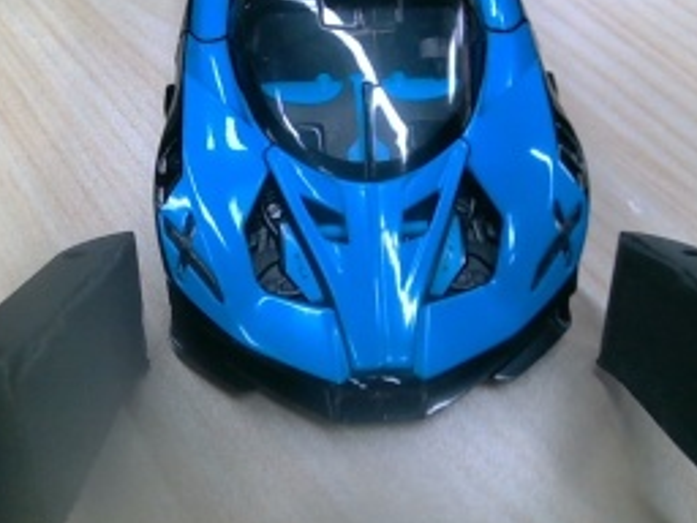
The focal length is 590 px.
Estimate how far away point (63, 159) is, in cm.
12.2
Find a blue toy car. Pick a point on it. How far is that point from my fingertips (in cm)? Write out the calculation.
Where the fingertips would meet: pixel (369, 265), depth ~ 11.2 cm
Blue toy car: pixel (374, 183), depth ~ 9.2 cm
Ahead = object depth - fingertip depth = 9.2 - 11.2 = -2.0 cm
Right of the fingertips ~ -0.1 cm
Down from the fingertips ~ -1.4 cm
Total distance = sqrt(ahead**2 + right**2 + down**2) = sqrt((-2.0)**2 + (-0.1)**2 + (-1.4)**2) = 2.4 cm
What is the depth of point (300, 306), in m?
0.087
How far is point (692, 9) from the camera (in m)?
0.143
